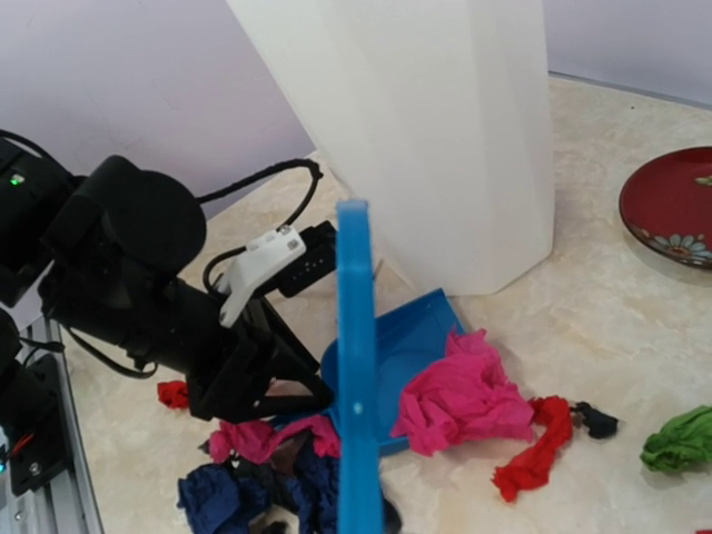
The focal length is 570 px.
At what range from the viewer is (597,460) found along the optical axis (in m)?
0.319

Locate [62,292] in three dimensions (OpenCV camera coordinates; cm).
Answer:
(-16.0, 1.4, 29.4)

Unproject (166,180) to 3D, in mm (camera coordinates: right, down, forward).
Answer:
(-97, -46, 290)

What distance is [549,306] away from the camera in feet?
1.396

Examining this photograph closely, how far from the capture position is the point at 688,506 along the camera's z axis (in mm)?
275

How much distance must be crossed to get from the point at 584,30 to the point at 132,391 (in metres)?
0.668

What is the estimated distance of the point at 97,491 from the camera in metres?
0.449

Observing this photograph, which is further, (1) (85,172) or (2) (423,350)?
(1) (85,172)

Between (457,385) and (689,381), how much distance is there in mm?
153

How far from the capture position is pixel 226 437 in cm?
37.8

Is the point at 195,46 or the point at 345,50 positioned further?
the point at 195,46

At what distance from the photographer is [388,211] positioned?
16.70 inches

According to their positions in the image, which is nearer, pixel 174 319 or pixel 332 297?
pixel 174 319

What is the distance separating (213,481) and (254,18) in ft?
1.002

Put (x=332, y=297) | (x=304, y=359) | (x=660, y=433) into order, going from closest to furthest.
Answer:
(x=660, y=433), (x=304, y=359), (x=332, y=297)

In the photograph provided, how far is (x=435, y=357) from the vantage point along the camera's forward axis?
427mm

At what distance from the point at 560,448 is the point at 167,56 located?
0.637 m

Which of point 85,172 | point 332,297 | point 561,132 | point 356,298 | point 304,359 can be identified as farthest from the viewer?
point 85,172

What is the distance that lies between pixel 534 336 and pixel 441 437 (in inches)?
4.90

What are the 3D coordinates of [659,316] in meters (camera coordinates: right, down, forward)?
(0.223, 0.035, 0.378)

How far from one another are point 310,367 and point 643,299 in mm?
254

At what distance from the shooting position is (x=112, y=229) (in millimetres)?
262

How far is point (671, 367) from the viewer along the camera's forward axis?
0.344 metres
